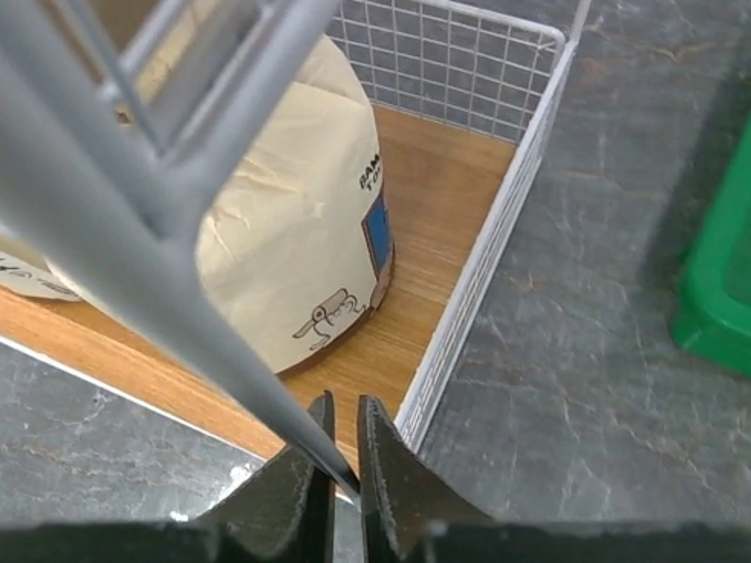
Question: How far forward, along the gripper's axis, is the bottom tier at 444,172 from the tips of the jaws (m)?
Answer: 0.182

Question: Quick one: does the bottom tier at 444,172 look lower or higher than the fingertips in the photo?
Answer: higher

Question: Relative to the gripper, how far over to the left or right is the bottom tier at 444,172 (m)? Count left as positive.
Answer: -0.048

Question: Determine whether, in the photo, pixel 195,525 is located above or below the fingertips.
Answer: below

